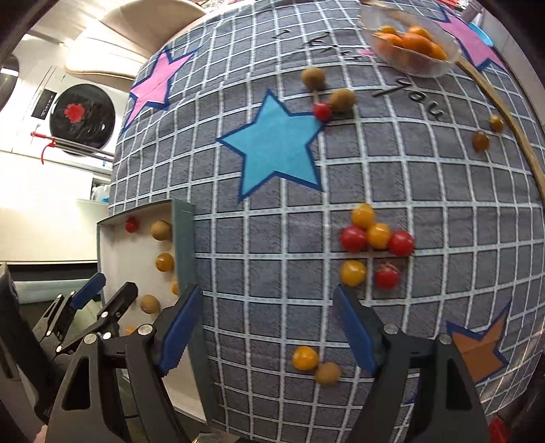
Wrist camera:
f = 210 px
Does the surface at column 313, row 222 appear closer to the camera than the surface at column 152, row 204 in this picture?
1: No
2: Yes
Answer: 2
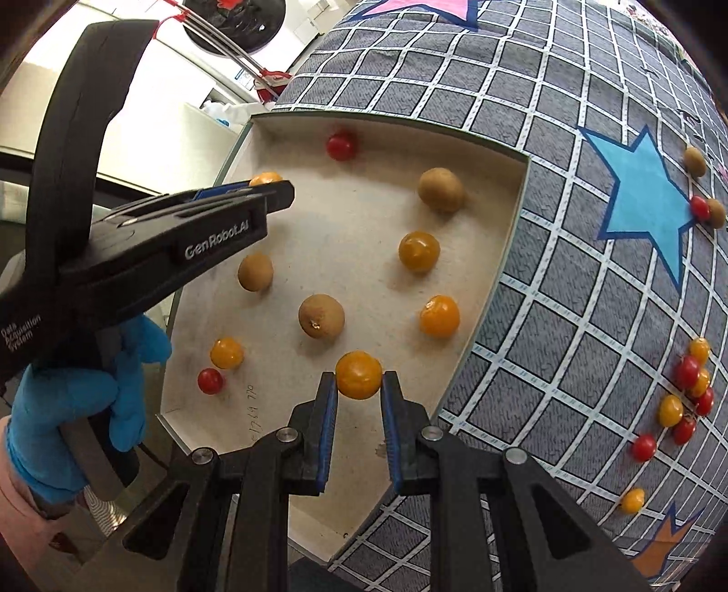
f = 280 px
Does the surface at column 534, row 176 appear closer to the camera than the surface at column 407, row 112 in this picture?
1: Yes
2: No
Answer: 1
